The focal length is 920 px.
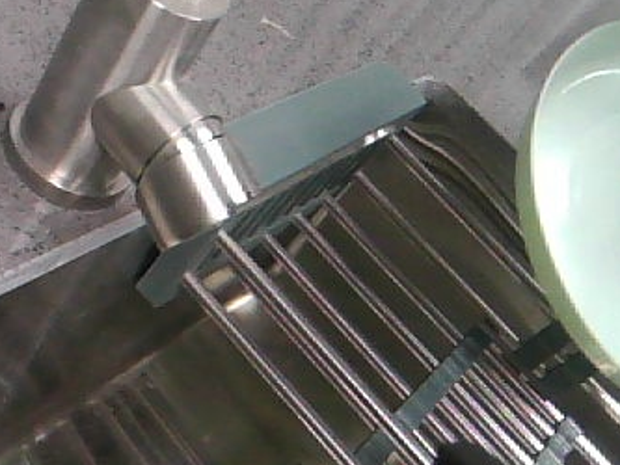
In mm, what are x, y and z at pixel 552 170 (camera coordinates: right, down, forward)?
(104, -27, 424)

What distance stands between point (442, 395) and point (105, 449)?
0.619 feet

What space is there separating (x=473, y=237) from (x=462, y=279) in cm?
2.6

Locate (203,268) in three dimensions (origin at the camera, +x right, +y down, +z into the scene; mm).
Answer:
(-50, 17, 430)

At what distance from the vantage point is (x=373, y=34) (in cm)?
57.5

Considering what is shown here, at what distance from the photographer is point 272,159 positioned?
426 millimetres

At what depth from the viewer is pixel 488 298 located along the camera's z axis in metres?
0.57

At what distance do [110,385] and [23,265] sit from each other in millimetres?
199

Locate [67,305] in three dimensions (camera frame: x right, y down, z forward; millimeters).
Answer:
(-98, 30, 364)

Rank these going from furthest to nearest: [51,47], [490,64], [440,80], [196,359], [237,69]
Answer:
[490,64], [440,80], [196,359], [237,69], [51,47]

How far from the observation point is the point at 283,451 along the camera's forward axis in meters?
0.56

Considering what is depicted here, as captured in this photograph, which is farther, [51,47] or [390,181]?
[390,181]

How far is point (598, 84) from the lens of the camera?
44.6cm

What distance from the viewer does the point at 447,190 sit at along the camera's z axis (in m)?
0.59

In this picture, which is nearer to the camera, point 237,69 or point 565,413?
point 237,69

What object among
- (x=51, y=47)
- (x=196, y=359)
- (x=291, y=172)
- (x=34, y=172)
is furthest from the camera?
(x=196, y=359)

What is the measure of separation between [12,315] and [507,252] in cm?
33.4

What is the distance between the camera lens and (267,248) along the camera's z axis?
1.656ft

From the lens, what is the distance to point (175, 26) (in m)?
0.29

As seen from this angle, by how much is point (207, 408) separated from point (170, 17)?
31.4cm

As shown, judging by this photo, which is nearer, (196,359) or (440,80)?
(196,359)

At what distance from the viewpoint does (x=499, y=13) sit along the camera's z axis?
2.321ft

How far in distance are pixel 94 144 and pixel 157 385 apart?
9.44 inches
